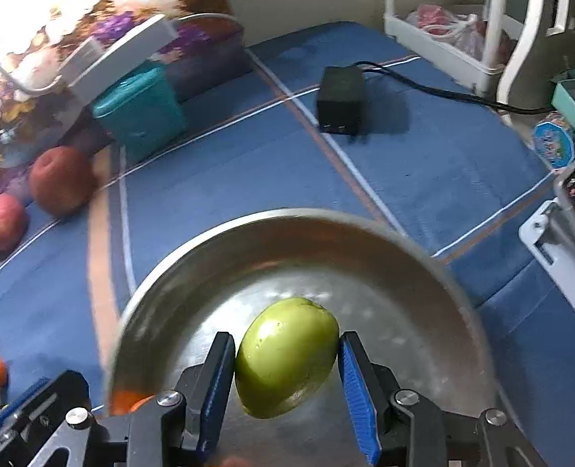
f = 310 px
Q1. quick check: pixel 343,417 or pixel 367,327 closer to cam?
A1. pixel 343,417

Q2. How far into the scene is pixel 150,73, counting from the camera?
A2. 0.25 m

Q3. Need to know the nearer one: pixel 367,382 or pixel 394,55.
A3. pixel 367,382

Q4. Is pixel 279,319 nearer to the camera than pixel 365,198, or the other way round?
A4. pixel 279,319

Q5. Estimate, in the real 3D scene, the distance from pixel 150,73 to pixel 367,327.
A5. 0.29 m

